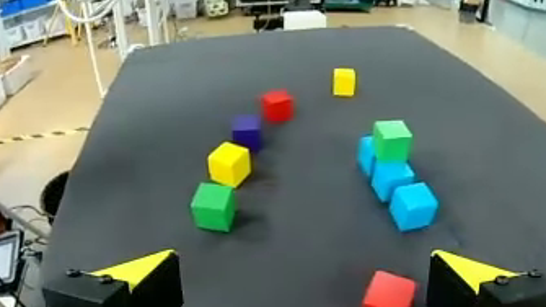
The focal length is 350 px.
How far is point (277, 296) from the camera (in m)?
0.237
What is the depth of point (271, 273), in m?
0.254
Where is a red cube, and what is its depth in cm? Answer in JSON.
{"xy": [391, 293], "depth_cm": 21.0}
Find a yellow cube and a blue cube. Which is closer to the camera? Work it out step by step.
Yellow cube: at (232, 159), depth ≈ 32.5 cm
Blue cube: at (413, 208), depth ≈ 28.0 cm
Compare the depths: 28.0 < 32.5
Answer: blue cube
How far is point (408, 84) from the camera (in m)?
0.554
